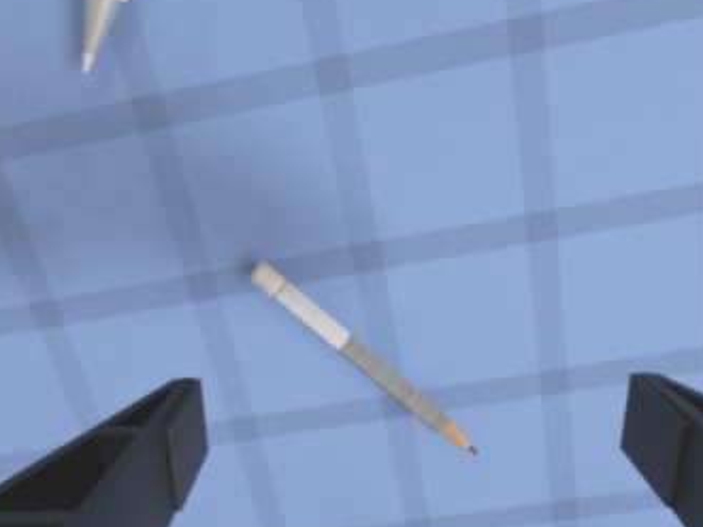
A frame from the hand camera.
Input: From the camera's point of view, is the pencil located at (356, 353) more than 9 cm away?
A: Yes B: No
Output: A
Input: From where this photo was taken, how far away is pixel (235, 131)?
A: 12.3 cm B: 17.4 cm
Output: B
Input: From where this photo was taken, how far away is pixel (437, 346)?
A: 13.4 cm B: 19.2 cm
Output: B
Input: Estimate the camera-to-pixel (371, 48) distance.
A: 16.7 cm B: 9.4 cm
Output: A
